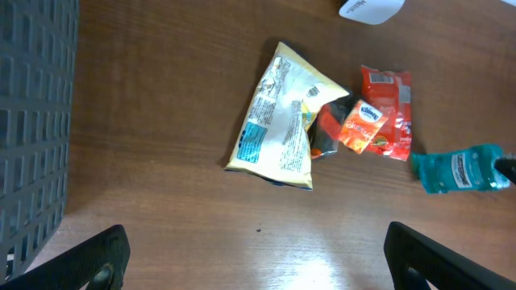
Please find the distance between the grey basket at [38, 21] and the gripper's fingertips. Roughly is fine. Use a full sentence.
The gap from the gripper tips to the grey basket is around 10 in.
